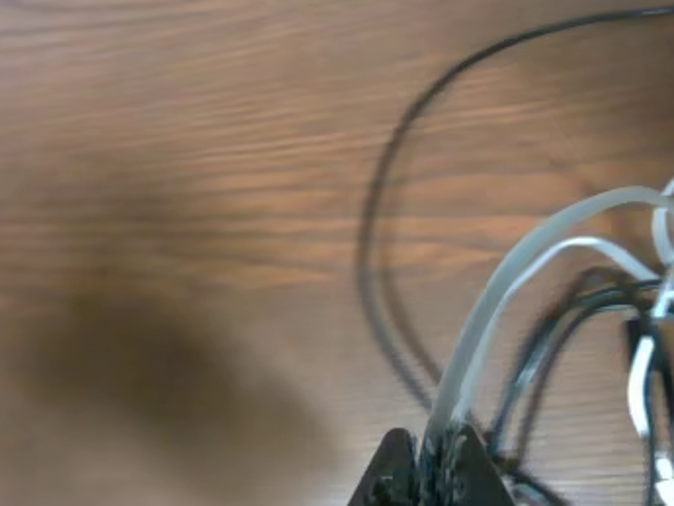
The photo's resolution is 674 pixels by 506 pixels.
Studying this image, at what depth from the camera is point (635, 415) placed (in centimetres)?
30.7

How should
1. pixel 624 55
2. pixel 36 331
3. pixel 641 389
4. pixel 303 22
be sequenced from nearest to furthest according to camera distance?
pixel 641 389 → pixel 624 55 → pixel 303 22 → pixel 36 331

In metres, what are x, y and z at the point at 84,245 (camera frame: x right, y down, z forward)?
(-0.164, -0.005, 0.443)

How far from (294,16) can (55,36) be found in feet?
0.606

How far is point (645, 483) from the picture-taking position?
0.984 feet

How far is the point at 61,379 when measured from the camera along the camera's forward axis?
0.432m

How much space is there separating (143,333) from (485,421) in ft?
0.722

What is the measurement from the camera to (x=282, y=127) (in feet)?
1.333

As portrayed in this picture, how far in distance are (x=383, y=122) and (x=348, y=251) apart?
8.1 cm

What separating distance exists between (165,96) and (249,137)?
7.2cm

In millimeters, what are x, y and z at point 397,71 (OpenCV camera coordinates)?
(38, -110, 385)

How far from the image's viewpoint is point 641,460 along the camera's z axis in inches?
11.90

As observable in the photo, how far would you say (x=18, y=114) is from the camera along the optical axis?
1.583 ft

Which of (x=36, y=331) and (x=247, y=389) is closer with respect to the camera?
(x=247, y=389)

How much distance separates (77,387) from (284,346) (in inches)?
5.71

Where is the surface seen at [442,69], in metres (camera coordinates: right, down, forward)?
(0.064, -0.110, 0.376)

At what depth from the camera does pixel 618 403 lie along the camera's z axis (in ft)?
1.019

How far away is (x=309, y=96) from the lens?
0.404 metres

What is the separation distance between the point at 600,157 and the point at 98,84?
0.339m

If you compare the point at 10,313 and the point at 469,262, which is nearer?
the point at 469,262

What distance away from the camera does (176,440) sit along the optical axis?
1.297ft

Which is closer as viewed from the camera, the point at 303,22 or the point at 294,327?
the point at 294,327

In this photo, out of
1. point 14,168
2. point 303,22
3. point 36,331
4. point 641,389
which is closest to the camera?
point 641,389
